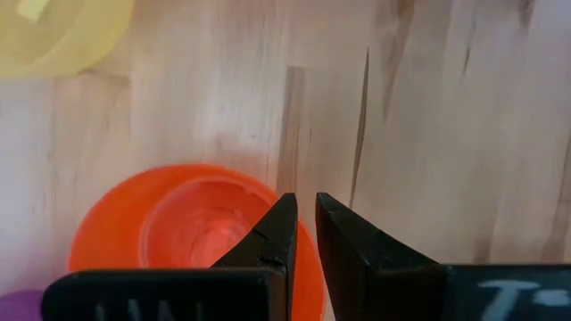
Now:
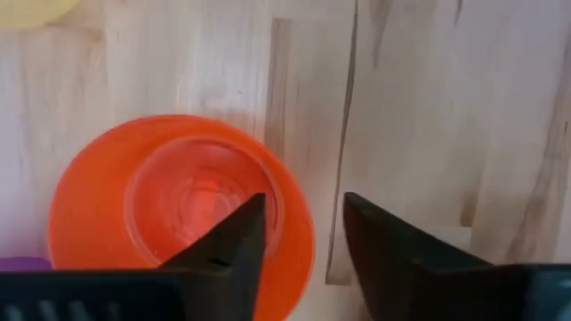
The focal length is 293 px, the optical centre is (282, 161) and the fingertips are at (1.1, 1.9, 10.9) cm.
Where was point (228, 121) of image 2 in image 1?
[242, 164]
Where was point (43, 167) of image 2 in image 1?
[65, 206]
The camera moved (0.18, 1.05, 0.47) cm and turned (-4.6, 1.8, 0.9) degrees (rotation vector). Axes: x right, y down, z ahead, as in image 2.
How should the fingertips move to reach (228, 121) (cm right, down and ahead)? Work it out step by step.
Match in image 1: (242, 164)
Lens distortion: small
Corrected for the turn = (242, 164) rotated by (4.6, -1.8, -0.9) degrees = (232, 141)
Disparity in y = 141 - 121 = 20 px
Pixels from centre = 141 - 161 = -20 px
Depth = (focal length * move down - pixels from centre * move ahead) / disparity = (293 * 1.05 - (-20) * 0.47) / 20 = (307.65 - (-9.4)) / 20 = 317.05 / 20 = 15.9 cm
Right of the camera = (x - centre x) * depth / focal length = (228 - 282) * 15.9 / 293 = -2.9 cm
Down from the camera = (y - centre y) * depth / focal length = (121 - 161) * 15.9 / 293 = -2.2 cm
From the fingertips = (right, down, depth) - fingertips = (-2.9, -2.2, 15.9) - (1.1, 1.9, 10.9) = (-4.0, -4.1, 5.0) cm
Between the fingers? no
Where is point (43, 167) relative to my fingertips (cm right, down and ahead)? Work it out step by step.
Match in image 1: (65, 206)
Lens distortion: small, but there's too little parallax to triangulate reliably
Depth ≈ 16.5 cm
Right of the camera ≈ -13.7 cm
Down from the camera ≈ 0.3 cm
From the fingertips = (right, down, depth) - fingertips = (-13.7, 0.3, 16.5) - (1.1, 1.9, 10.9) = (-14.8, -1.6, 5.6) cm
Between the fingers? no
